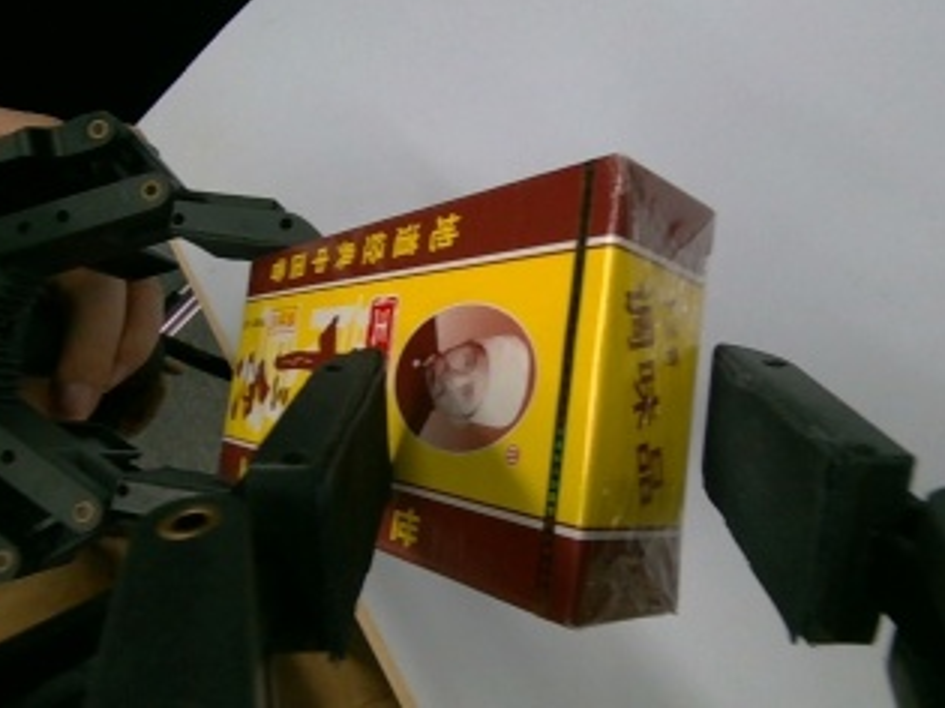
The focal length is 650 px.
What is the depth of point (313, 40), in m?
0.39
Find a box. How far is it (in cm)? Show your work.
Location: (523, 295)
Endpoints: (444, 575), (484, 194)
Apparent span = √((484 - 444)² + (575 - 194)²) = 383 px
Physical span ≈ 5.9 cm
Distance from the camera = focal length · physical span / apparent span = 650 · 5.9 / 383 = 10.0 cm
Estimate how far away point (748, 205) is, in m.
0.25
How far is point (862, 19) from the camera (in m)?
0.25
